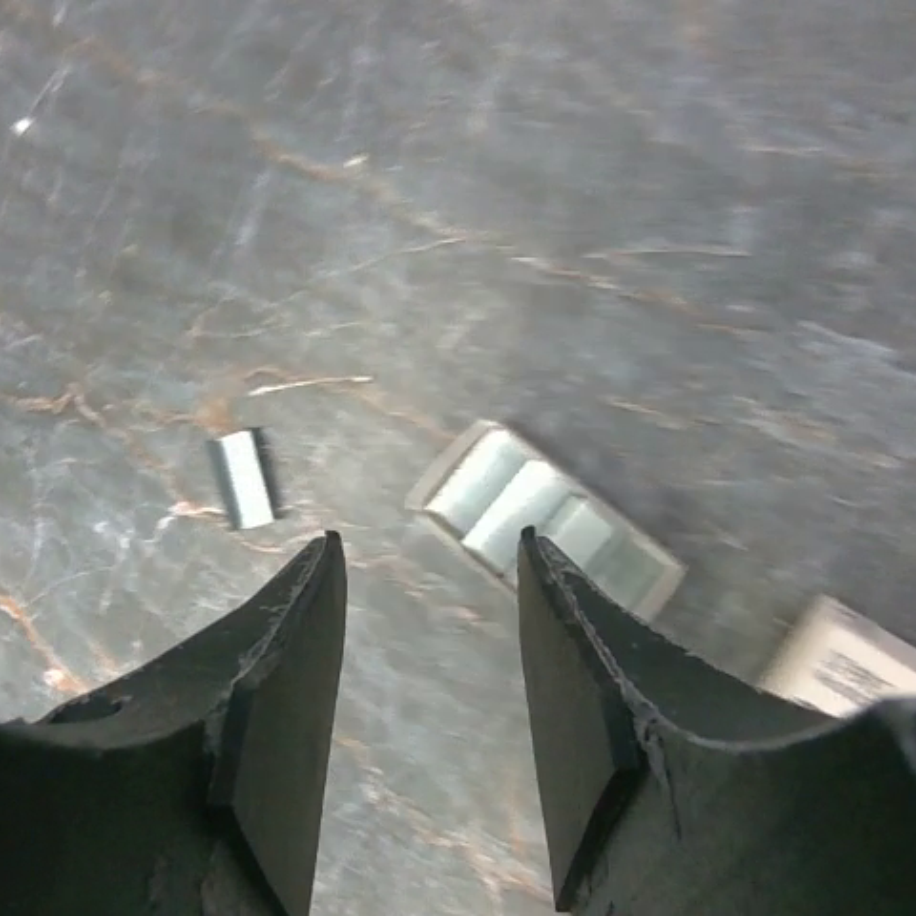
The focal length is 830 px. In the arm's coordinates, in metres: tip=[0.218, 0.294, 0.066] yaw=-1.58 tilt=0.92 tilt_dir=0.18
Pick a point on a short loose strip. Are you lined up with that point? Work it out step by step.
Short loose strip: at (245, 478)
Spot straight below the gripper: (478, 533)
Gap right in the image ≈ -0.066 m
Gap up in the image ≈ 0.013 m
Image right, in the arm's axes = (cos(yaw), sin(yaw)) = (cos(-1.58), sin(-1.58)) = (-0.009, -1.000)
Image up, in the arm's axes = (-sin(yaw), cos(yaw)) = (1.000, -0.009)
Move = gap right · image right + gap up · image up = -0.066 · (-0.009, -1.000) + 0.013 · (1.000, -0.009) = (0.014, 0.066) m
Target = tip + move = (0.218, 0.294) + (0.014, 0.066) = (0.232, 0.360) m
Distance to move = √(0.014² + 0.066²) = 0.067 m
Lined up (within 0.02 m)? 0.067 ≥ 0.02, so no
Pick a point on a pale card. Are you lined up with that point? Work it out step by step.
Pale card: at (857, 659)
Spot straight below the gripper: (478, 533)
Gap right in the image ≈ 0.082 m
Gap up in the image ≈ -0.024 m
Image right, in the arm's axes = (cos(yaw), sin(yaw)) = (cos(-1.58), sin(-1.58)) = (-0.009, -1.000)
Image up, in the arm's axes = (-sin(yaw), cos(yaw)) = (1.000, -0.009)
Move = gap right · image right + gap up · image up = 0.082 · (-0.009, -1.000) + (-0.024) · (1.000, -0.009) = (-0.025, -0.082) m
Target = tip + move = (0.218, 0.294) + (-0.025, -0.082) = (0.193, 0.212) m
Distance to move = √((-0.025)² + (-0.082)²) = 0.086 m
Lined up (within 0.02 m)? 0.086 ≥ 0.02, so no
